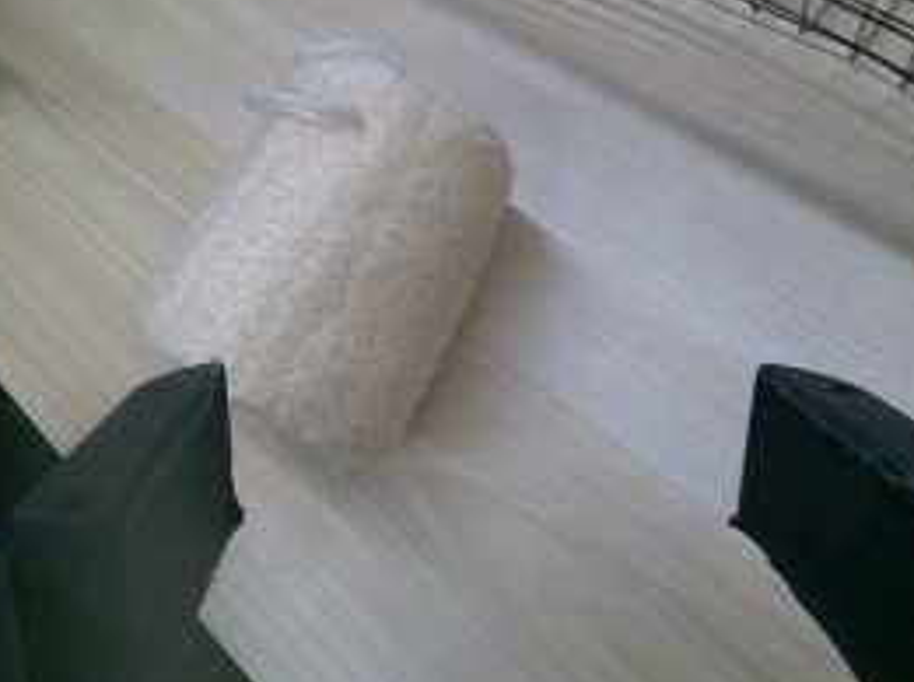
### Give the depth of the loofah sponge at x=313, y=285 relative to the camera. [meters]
0.152 m.

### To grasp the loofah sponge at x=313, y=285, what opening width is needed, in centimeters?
5.7 cm.

